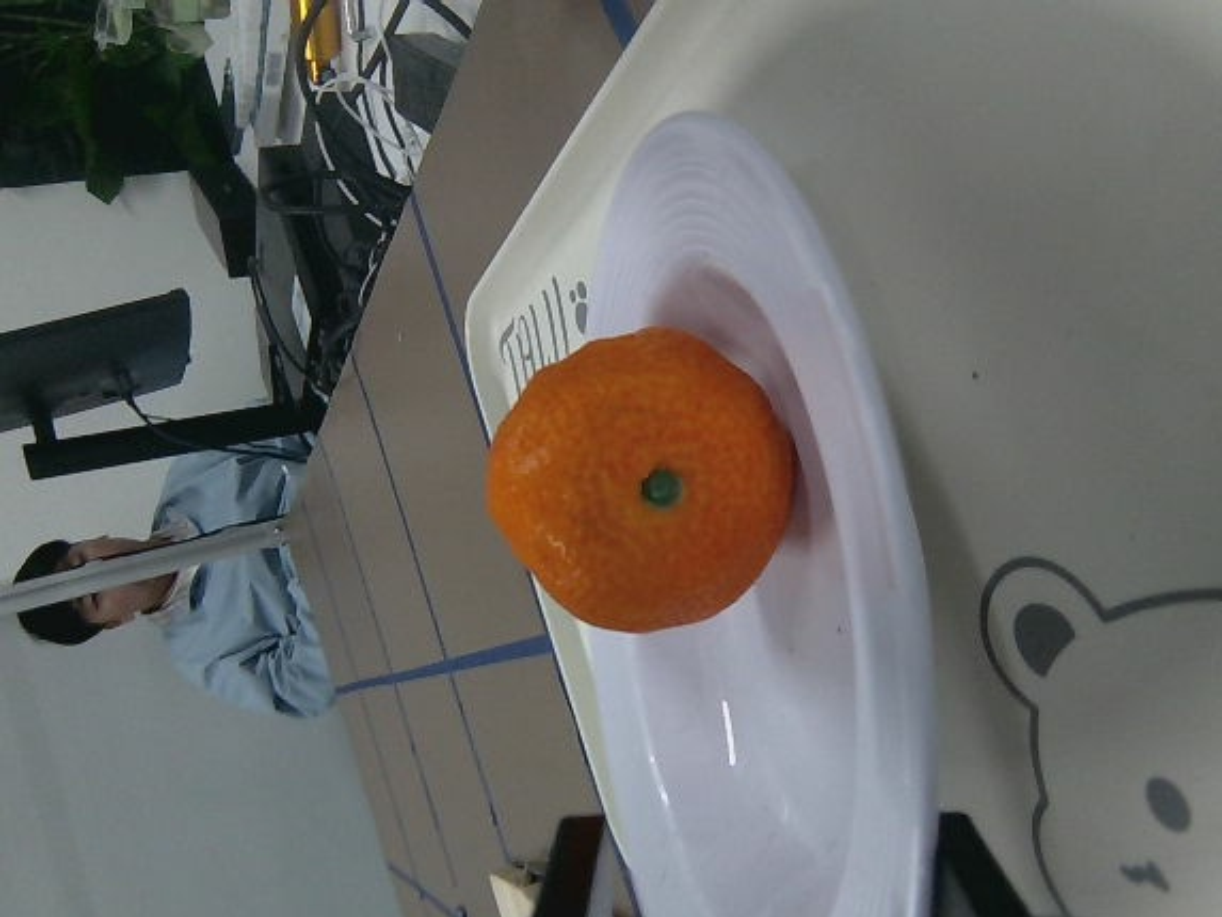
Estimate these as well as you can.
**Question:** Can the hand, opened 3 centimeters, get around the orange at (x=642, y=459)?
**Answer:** No.

